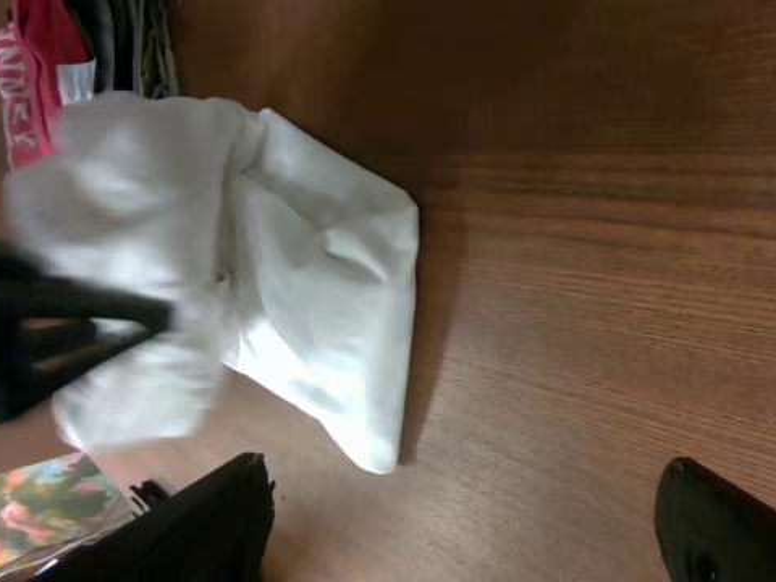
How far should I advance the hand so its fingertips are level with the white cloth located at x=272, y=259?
20.2 cm

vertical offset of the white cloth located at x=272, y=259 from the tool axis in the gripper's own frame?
down: 3.6 cm

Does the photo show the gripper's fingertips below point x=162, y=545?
no

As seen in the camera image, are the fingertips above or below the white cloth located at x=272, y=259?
below

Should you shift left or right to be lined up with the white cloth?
left

